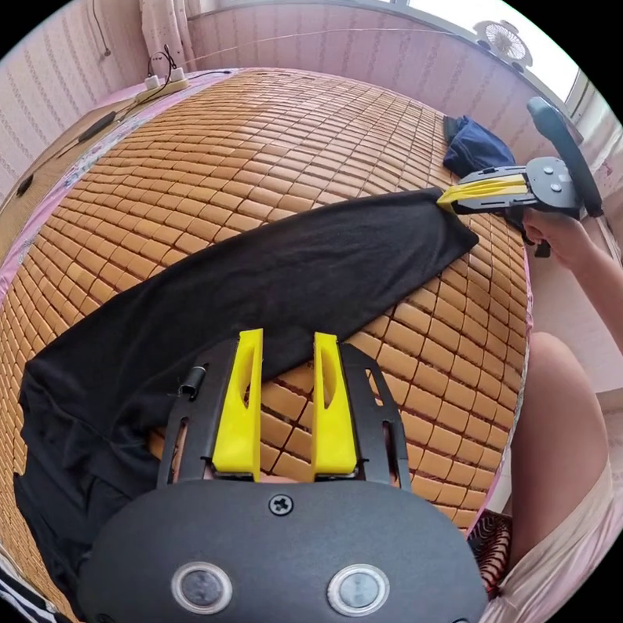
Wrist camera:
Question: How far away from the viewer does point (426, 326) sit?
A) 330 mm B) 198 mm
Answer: B

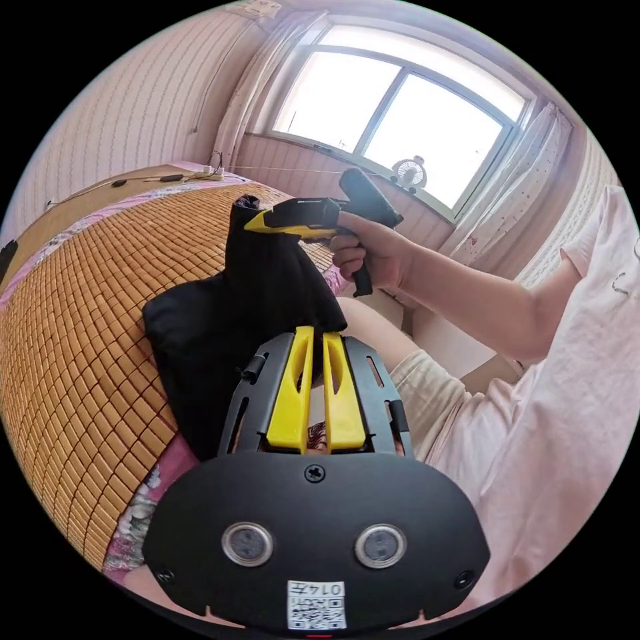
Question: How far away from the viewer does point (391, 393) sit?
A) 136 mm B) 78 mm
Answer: B

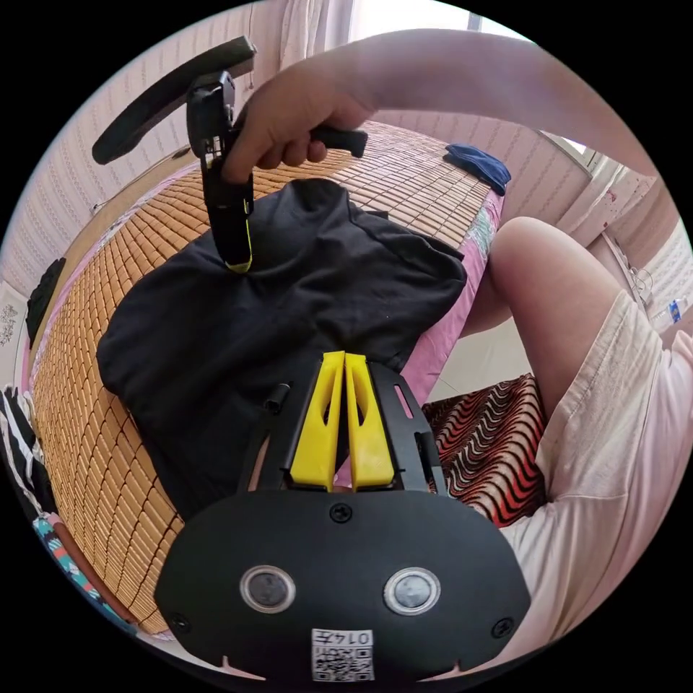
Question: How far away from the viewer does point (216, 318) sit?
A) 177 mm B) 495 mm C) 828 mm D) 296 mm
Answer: A

